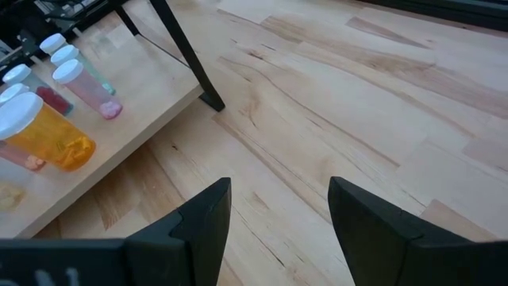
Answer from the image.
What's the left-right separation from the fingertips to the pale round cap at pixel [67, 52] in meters? Return JSON. Use signs: + is right.
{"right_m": -0.199}
Determine the vertical component, in the gripper camera image, of the white bottle cap at pixel [67, 71]'s offset from the gripper's pointing line. (Unit: meters) Return JSON. Positive means up.
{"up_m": 0.035}
how much to nudge the hand left or right for the white bottle cap at pixel [67, 71]
(Unit: meters) Return JSON. Positive means right.
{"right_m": -0.182}
